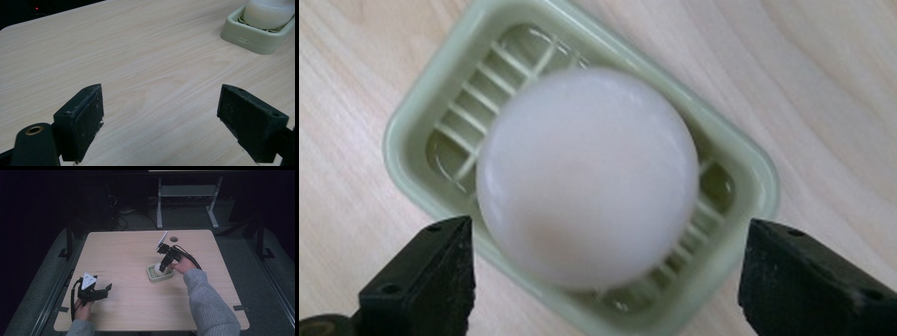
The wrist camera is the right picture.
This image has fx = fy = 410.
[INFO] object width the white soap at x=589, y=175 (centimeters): 6.2
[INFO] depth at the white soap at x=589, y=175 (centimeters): 11.1
